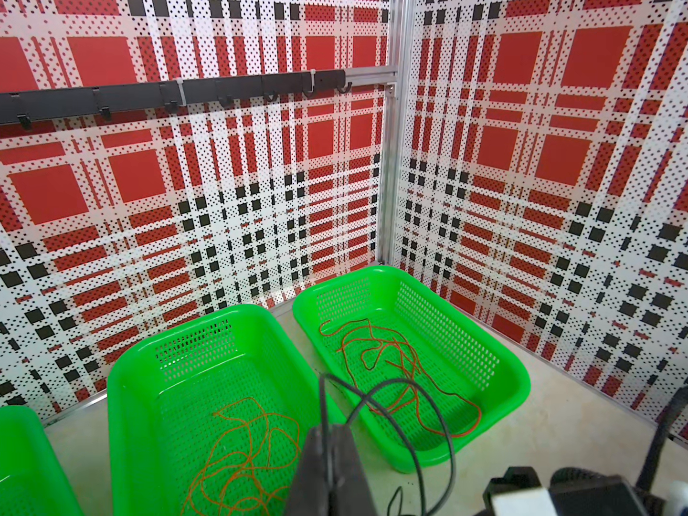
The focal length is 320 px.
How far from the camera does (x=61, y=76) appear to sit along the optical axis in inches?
15.56

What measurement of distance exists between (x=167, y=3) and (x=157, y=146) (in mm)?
185

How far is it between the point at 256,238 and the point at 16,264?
38.9 centimetres

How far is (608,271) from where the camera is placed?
1.895 ft

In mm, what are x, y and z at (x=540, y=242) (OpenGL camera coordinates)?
(378, 28, -647)

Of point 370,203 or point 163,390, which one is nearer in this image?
point 163,390

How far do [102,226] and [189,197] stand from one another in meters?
0.143

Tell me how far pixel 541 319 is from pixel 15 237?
925 mm

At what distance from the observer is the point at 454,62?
0.661 metres

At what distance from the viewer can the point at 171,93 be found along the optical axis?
1.478 feet

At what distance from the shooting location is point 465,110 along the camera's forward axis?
2.213 ft

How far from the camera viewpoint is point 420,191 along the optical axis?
82.4cm

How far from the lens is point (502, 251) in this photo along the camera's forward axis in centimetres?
71.0

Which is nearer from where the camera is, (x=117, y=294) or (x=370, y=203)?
(x=117, y=294)

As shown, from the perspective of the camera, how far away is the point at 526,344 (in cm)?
73.7

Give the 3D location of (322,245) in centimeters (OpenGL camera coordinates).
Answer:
(-5.8, 3.0, -83.8)

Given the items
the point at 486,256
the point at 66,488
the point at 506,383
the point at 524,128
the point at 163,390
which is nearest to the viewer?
the point at 66,488

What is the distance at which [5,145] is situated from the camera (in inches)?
15.23

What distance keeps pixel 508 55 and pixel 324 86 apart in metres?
0.329

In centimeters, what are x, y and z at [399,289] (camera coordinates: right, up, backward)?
(12.1, -6.5, -71.3)

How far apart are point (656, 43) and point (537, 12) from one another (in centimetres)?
16.8

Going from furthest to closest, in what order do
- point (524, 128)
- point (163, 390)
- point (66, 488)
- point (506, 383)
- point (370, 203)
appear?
point (370, 203) > point (524, 128) > point (163, 390) > point (506, 383) > point (66, 488)
